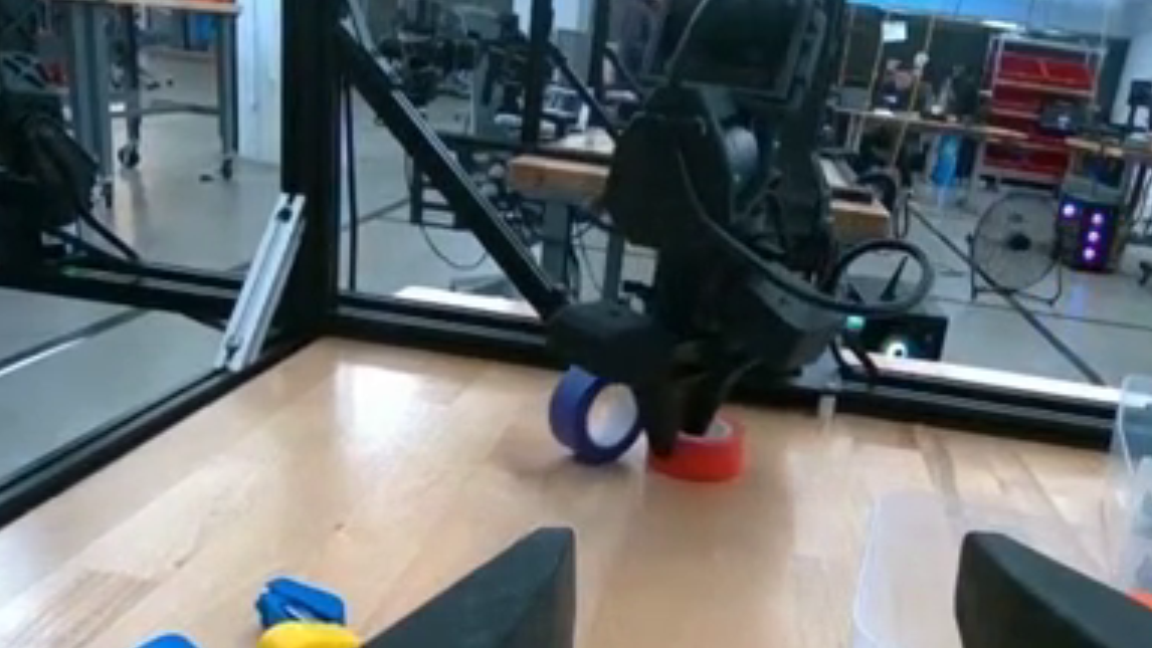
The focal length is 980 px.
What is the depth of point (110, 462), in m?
0.526
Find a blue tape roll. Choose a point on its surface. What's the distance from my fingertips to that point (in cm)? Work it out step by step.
Where the fingertips would meet: pixel (784, 582), depth ≈ 10.9 cm
Blue tape roll: pixel (592, 408), depth ≈ 61.5 cm
Forward = object depth − fingertip depth = 61.5 − 10.9 = 50.6 cm
Right of the fingertips ≈ -7.1 cm
Down from the fingertips ≈ -2.3 cm
Distance = √(forward² + right² + down²) = √(50.6² + (-7.1)² + (-2.3)²) = 51.1 cm
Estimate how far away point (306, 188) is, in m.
0.734
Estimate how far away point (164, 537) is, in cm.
46.0
